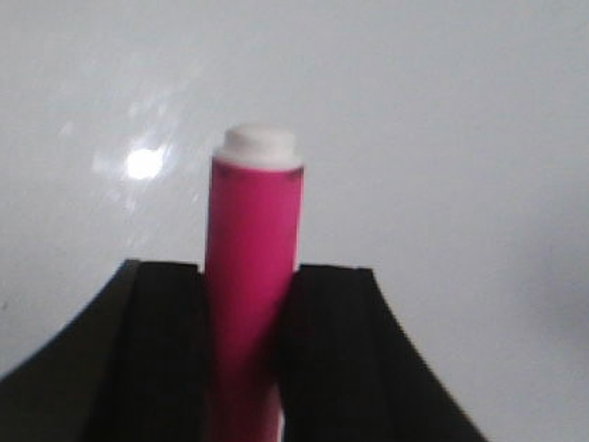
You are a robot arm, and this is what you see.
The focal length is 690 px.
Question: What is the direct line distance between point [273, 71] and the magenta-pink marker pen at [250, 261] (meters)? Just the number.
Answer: 0.274

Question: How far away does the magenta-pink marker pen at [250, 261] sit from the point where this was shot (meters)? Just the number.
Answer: 0.107

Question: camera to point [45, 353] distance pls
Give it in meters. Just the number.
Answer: 0.087

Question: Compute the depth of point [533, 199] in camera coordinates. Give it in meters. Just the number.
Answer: 0.347

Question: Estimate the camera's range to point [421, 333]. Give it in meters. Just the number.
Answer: 0.318

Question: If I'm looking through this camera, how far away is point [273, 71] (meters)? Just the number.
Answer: 0.367

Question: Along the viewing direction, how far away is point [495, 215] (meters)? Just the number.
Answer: 0.343

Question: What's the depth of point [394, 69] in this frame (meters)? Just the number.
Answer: 0.371

